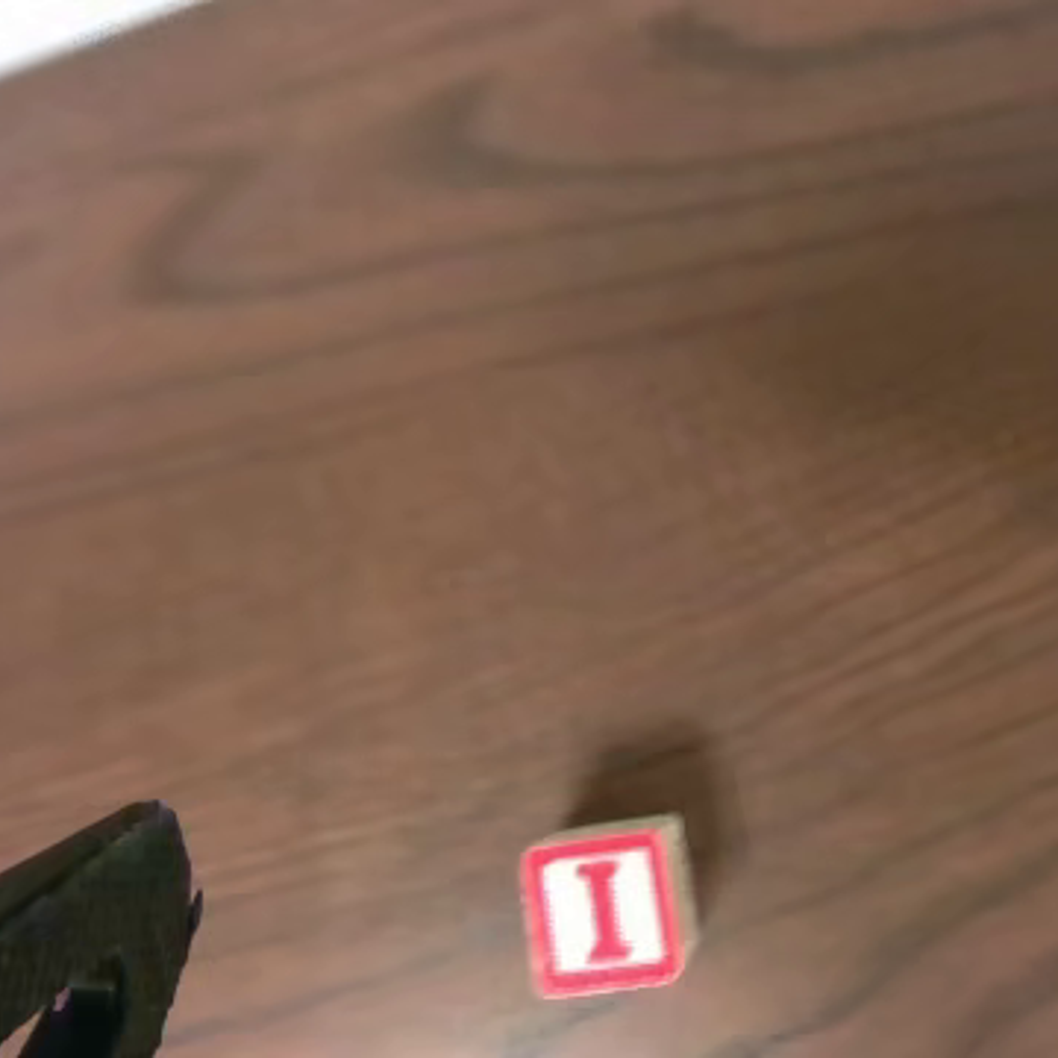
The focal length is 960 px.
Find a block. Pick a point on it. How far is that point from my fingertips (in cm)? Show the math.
Where the fingertips would meet: pixel (627, 875), depth: about 9.5 cm
Block: pixel (609, 900), depth: about 19.5 cm
Forward = object depth - fingertip depth = 19.5 - 9.5 = 10.0 cm
Right of the fingertips: about -0.4 cm
Down from the fingertips: about 4.2 cm
Straight-line distance = sqrt(forward^2 + right^2 + down^2) = sqrt(10.0^2 + (-0.4)^2 + 4.2^2) = 10.9 cm
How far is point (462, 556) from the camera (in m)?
0.246
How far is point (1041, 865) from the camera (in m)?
0.207
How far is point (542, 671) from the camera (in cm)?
23.6
